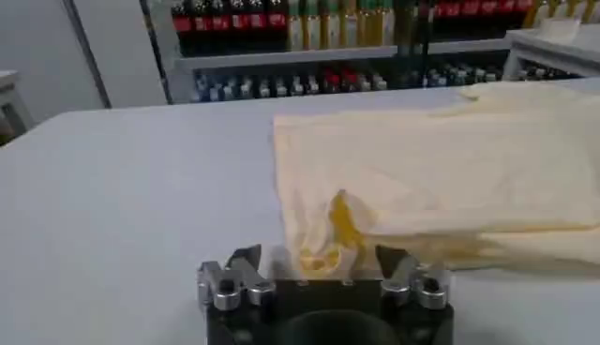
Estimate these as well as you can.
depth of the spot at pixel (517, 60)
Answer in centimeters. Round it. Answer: 108cm
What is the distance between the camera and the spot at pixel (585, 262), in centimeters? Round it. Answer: 22cm
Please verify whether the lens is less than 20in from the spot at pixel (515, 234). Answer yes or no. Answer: Yes
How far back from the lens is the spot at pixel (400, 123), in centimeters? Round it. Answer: 45cm
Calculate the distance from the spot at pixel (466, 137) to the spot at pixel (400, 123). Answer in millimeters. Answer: 88mm
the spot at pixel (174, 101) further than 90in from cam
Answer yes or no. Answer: No
